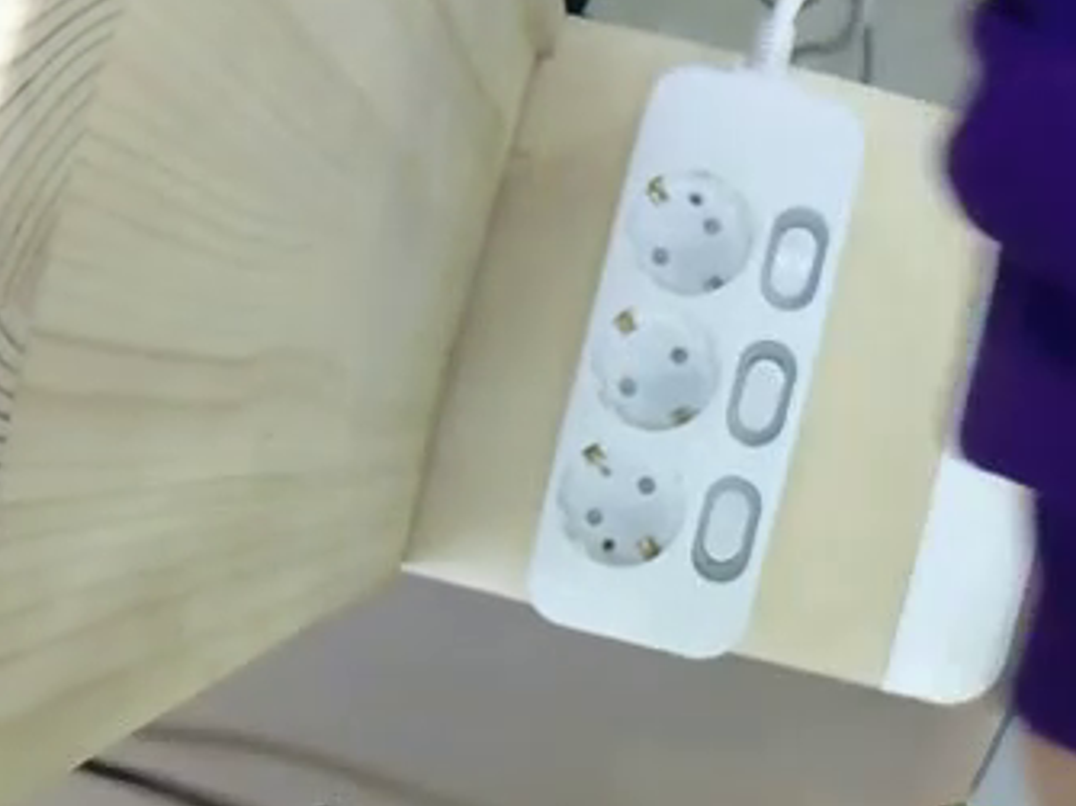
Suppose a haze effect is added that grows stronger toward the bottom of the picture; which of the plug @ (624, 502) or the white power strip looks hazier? the plug
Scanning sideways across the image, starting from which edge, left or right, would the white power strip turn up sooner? right
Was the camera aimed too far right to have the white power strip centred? no
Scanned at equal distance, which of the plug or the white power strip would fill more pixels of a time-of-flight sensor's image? the white power strip
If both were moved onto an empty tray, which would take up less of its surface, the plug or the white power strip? the plug
